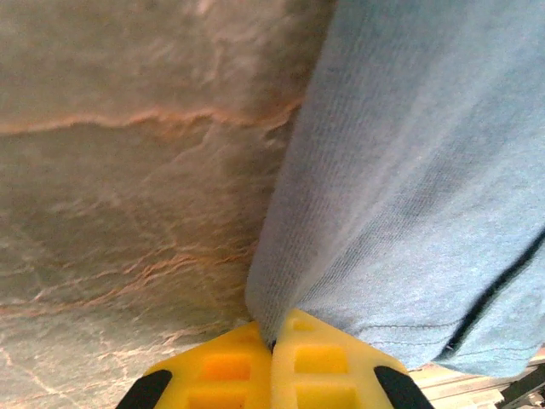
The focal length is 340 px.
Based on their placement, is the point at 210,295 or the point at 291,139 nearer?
the point at 291,139

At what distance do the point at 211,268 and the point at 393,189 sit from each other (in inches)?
1.70

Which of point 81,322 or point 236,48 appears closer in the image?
point 236,48

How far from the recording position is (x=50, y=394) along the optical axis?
0.090 metres

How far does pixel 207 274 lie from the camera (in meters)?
0.075

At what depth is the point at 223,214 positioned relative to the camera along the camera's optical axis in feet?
0.211

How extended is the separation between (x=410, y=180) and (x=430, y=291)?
51mm

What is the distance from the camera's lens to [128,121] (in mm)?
47

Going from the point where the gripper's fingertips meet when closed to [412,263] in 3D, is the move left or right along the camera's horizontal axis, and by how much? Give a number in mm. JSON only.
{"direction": "right", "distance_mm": 39}

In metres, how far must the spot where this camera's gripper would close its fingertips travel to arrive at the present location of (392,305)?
0.040

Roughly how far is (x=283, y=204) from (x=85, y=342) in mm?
59

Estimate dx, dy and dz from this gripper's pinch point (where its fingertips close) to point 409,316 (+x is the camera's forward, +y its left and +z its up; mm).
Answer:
(21, -47, -4)

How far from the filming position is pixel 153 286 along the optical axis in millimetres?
72

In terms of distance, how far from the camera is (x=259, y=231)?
0.230 feet

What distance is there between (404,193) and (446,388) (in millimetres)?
220

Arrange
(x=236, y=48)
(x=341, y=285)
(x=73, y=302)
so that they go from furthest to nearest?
(x=341, y=285) → (x=73, y=302) → (x=236, y=48)

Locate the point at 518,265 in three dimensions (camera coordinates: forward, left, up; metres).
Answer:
(0.113, -0.085, -0.020)

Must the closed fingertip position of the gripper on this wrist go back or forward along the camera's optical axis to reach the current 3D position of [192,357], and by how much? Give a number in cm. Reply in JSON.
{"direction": "back", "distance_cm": 2.4}

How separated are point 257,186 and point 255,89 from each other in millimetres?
18

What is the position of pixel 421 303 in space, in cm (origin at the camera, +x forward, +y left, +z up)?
(11.0, -5.0, -3.2)

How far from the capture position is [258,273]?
0.073 meters

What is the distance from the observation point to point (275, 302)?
0.243ft

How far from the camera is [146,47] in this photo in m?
0.042

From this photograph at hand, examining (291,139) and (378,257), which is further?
(378,257)

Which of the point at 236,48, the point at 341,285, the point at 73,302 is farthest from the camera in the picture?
the point at 341,285

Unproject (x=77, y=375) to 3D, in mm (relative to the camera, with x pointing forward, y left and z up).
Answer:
(88, 51, -45)

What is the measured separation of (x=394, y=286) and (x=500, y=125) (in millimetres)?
50
